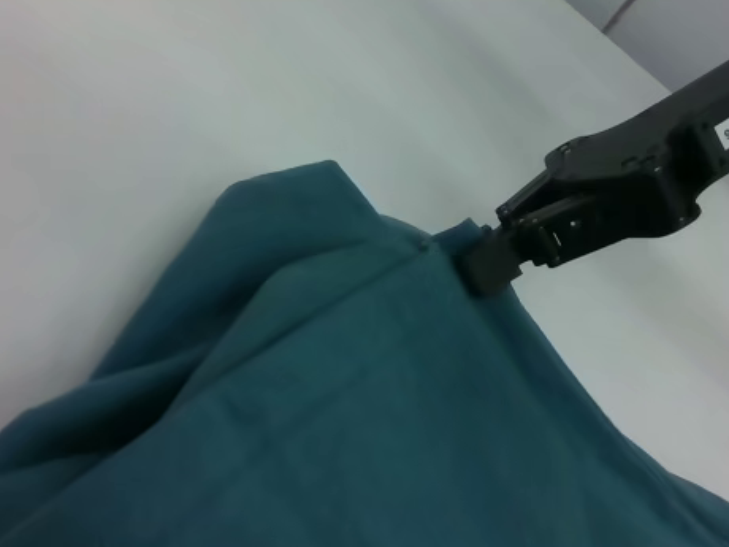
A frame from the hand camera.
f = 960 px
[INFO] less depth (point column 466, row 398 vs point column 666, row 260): point column 466, row 398
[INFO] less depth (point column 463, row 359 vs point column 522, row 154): point column 463, row 359
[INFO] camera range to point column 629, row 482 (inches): 15
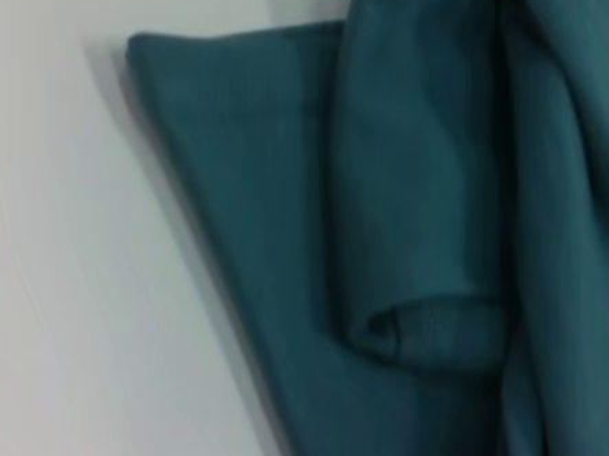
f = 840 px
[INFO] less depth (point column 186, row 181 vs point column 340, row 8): point column 186, row 181
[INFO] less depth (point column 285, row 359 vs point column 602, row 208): point column 285, row 359
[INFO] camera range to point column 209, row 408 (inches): 8
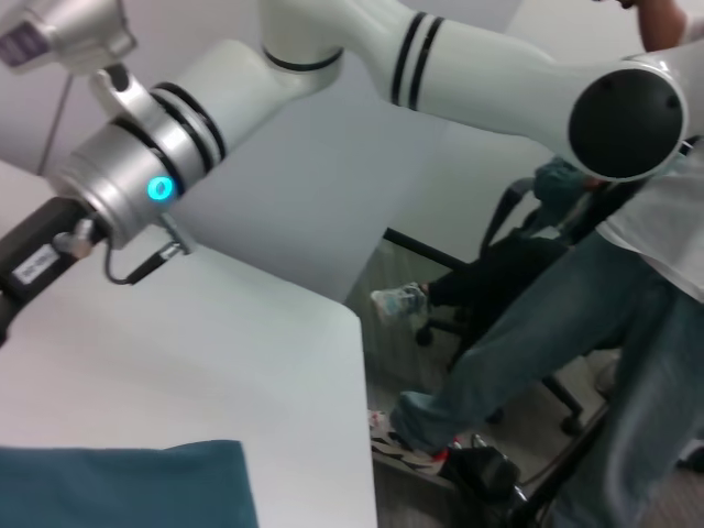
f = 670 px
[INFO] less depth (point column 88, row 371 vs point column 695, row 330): point column 88, row 371
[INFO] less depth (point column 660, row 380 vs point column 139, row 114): point column 139, row 114
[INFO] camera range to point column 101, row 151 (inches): 16
